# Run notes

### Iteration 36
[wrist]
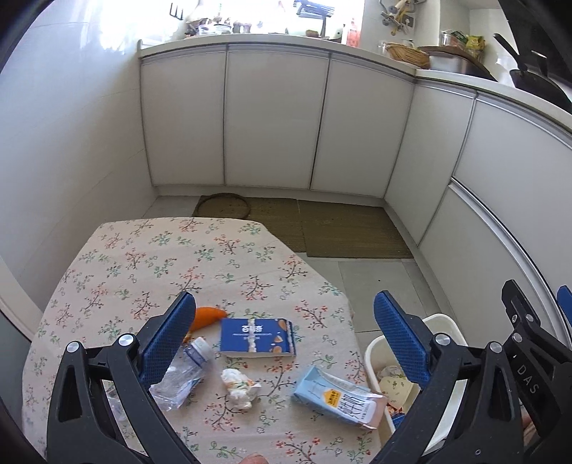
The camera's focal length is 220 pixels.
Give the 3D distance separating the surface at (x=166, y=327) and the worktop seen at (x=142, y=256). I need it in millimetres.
380

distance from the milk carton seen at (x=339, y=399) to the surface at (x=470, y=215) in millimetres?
624

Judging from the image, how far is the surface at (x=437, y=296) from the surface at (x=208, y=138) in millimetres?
1123

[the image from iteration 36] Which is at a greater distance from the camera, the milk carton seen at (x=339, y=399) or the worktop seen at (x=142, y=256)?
worktop


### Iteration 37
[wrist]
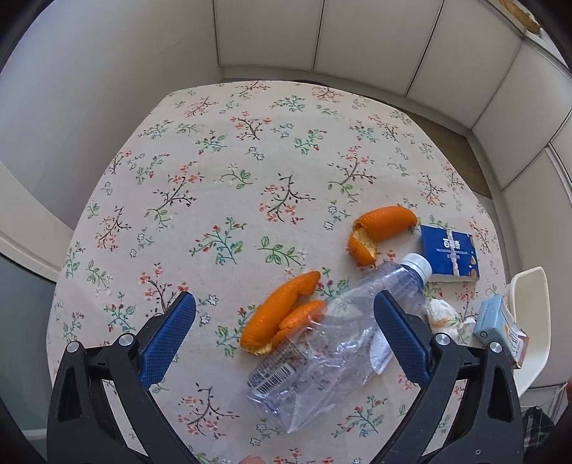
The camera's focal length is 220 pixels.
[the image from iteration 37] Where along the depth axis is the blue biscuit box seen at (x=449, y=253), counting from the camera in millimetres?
189

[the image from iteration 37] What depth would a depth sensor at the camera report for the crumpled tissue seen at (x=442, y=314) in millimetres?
159


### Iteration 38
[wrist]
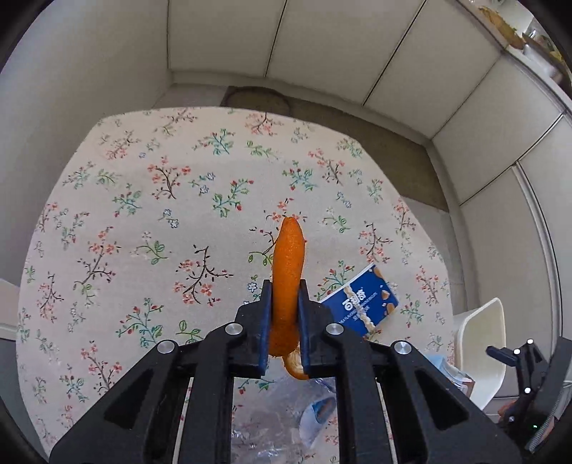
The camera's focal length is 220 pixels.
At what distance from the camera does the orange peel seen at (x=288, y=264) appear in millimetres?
108

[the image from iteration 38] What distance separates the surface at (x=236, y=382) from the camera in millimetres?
160

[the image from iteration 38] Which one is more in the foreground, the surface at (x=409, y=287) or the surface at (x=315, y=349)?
surface at (x=315, y=349)


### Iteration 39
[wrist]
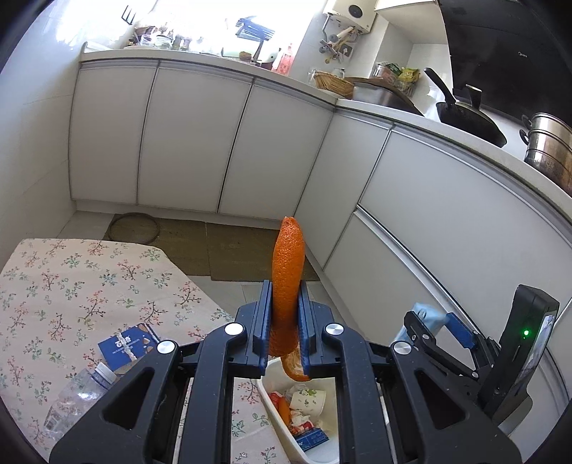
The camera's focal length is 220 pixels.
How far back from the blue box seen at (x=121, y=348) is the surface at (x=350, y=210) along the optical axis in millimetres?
565


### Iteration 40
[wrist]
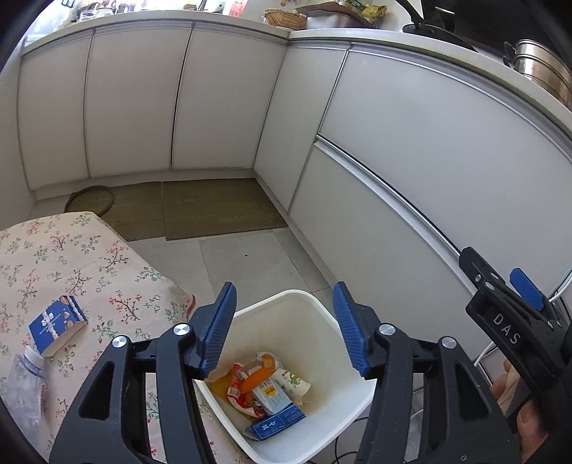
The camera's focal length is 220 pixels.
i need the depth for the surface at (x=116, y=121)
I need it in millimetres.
576


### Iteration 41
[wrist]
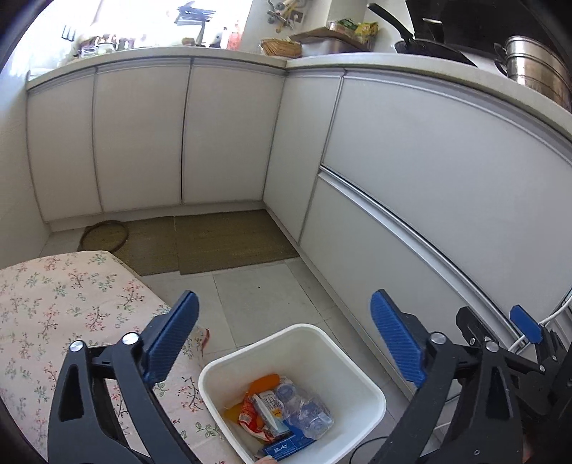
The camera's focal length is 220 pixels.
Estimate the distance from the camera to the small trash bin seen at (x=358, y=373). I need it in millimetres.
287

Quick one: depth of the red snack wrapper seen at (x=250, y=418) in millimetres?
338

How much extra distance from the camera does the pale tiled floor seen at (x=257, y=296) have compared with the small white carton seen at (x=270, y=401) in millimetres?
352

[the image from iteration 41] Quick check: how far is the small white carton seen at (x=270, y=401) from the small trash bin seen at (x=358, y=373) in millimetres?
207

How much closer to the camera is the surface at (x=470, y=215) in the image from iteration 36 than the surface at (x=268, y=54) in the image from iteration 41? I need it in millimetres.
295

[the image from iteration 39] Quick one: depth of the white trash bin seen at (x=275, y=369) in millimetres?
344

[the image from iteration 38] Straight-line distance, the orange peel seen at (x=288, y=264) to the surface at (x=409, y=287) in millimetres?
212

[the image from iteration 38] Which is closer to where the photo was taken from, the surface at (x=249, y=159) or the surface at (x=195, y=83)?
surface at (x=249, y=159)

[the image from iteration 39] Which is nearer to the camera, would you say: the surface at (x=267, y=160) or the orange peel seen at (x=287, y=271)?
orange peel seen at (x=287, y=271)

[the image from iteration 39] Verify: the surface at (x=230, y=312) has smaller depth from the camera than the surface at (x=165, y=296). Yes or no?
No.

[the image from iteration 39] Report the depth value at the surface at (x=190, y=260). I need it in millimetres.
823

